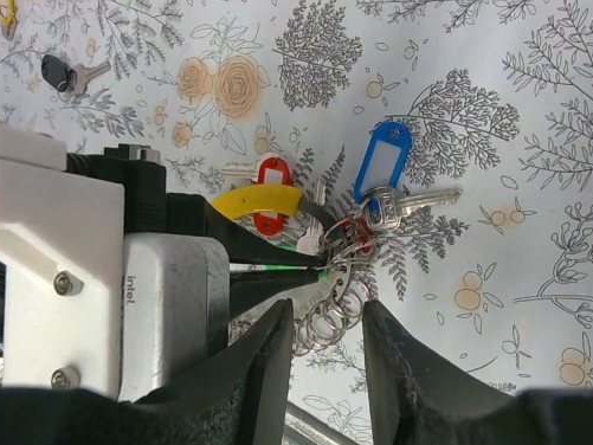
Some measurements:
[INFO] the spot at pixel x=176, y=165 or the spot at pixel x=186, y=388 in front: spot at pixel x=186, y=388
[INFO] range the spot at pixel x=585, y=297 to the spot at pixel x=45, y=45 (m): 0.458
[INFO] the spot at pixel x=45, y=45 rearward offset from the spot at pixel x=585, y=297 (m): 0.230
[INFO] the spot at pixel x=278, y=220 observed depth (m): 0.289
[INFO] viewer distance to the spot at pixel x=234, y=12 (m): 0.307
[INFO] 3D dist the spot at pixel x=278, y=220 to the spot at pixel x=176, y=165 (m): 0.100
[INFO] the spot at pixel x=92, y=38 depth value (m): 0.390
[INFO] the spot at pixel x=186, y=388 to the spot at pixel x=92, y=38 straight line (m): 0.386
